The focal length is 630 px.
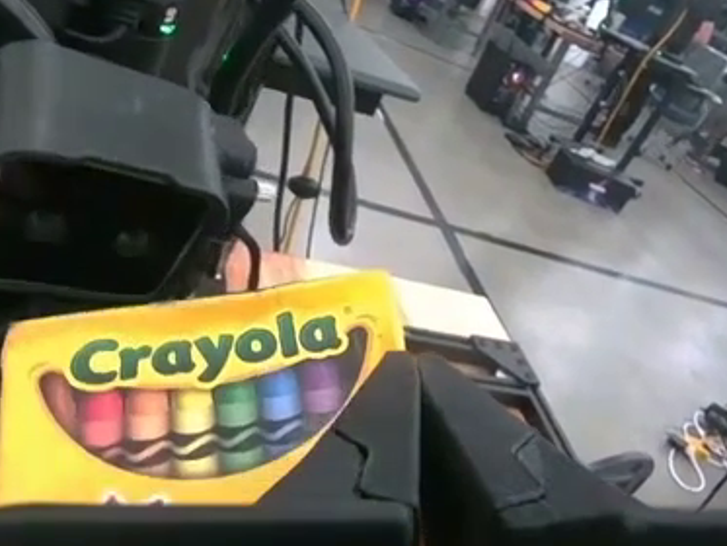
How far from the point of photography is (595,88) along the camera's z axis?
4861mm

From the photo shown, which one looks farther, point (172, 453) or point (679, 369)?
point (679, 369)

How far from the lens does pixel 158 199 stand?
0.438 feet

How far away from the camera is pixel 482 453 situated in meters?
0.070

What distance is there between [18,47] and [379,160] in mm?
3270

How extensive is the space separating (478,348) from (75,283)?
0.542 m

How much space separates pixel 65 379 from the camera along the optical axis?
0.107 meters

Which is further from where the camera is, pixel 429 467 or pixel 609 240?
pixel 609 240

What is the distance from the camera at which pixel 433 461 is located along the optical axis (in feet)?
0.273

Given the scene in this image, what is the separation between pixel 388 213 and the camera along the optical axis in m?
2.909

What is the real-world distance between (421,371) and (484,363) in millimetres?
565

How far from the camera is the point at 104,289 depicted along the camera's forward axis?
0.151 metres

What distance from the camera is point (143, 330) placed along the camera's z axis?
11.2 centimetres

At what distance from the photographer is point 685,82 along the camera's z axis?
4383mm

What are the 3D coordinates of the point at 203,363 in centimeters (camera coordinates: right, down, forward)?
(-2.8, 1.6, 11.1)

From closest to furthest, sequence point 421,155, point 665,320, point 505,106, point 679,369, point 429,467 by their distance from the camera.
point 429,467 < point 679,369 < point 665,320 < point 421,155 < point 505,106

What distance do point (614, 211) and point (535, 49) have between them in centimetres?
133.0

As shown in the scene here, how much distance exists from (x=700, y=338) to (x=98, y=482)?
139.60 inches

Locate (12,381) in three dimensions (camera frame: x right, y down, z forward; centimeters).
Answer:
(-5.8, 1.8, 10.3)

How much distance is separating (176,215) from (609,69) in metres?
4.937

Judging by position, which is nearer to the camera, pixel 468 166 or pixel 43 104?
pixel 43 104

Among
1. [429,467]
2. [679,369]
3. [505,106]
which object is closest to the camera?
[429,467]

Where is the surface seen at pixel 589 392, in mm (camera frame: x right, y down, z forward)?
(843, 448, 2359)
